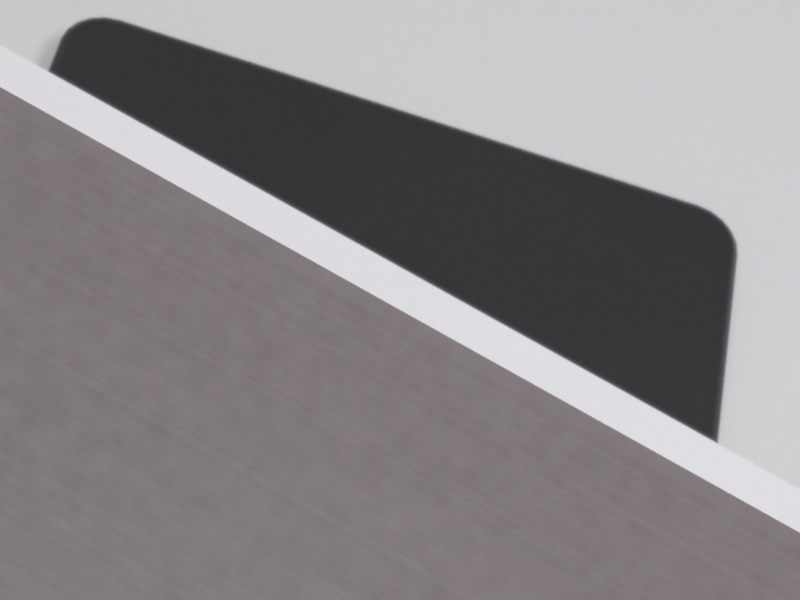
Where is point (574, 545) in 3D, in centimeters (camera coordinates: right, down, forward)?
(2.1, 3.0, 26.9)

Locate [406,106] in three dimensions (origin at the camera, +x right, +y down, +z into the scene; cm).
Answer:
(0.2, -4.5, 50.5)

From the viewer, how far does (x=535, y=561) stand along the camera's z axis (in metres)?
0.28

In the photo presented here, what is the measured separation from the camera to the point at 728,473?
0.25 metres

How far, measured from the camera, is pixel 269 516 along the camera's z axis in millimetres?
294

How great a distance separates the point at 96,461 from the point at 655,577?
83 millimetres

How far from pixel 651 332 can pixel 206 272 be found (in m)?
0.23

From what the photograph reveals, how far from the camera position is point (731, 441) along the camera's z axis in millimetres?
473

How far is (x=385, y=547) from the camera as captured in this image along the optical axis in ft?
0.94

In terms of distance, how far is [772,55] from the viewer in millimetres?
547

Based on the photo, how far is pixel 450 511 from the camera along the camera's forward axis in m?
0.28

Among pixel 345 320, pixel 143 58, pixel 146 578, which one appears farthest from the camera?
pixel 143 58

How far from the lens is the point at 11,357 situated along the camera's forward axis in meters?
0.29

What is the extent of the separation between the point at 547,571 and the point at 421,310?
4.3 centimetres

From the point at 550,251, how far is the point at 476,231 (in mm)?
17

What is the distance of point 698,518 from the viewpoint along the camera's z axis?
255 millimetres

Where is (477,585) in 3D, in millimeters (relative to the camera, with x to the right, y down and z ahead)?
(10, 37, 284)

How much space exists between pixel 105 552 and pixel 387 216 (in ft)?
0.55

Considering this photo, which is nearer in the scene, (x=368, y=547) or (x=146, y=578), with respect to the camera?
(x=368, y=547)

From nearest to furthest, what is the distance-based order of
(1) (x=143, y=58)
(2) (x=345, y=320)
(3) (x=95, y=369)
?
(2) (x=345, y=320), (3) (x=95, y=369), (1) (x=143, y=58)

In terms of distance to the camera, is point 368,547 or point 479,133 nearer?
point 368,547

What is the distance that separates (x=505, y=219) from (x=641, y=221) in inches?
1.29
